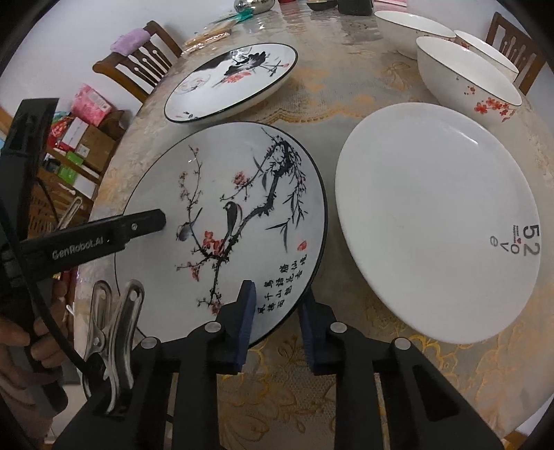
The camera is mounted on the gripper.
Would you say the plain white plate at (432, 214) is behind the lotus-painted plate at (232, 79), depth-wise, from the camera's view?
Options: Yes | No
No
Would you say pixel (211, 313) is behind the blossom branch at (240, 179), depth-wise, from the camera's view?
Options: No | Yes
No
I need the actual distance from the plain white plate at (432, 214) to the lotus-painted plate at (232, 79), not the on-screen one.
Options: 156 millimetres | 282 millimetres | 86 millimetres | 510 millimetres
282 millimetres
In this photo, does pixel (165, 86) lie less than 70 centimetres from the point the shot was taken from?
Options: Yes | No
Yes
